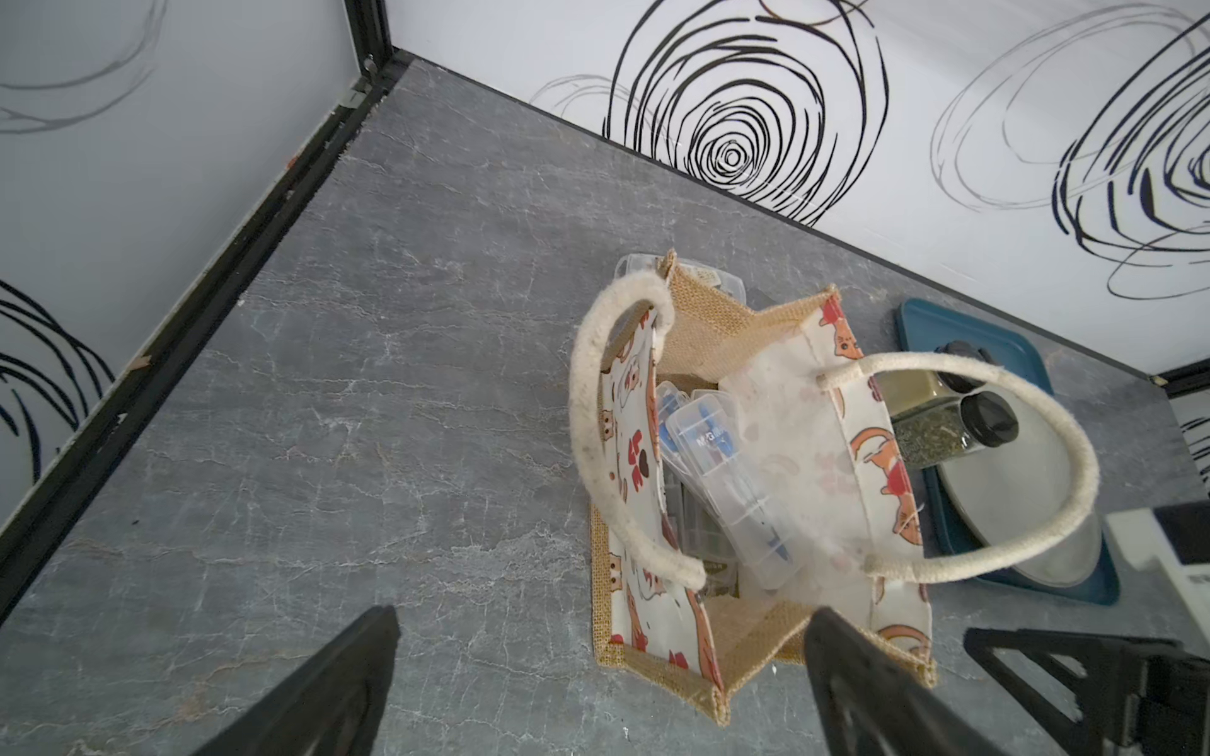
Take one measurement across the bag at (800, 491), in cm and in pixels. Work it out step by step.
Physical span ~ 21.0 cm
Edges: (697, 707), (865, 356)
Span in the image = sqrt((865 - 697)**2 + (707 - 356)**2) = 389 px
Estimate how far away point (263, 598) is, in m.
0.26
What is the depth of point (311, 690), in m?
0.07
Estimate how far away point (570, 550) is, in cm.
31.8
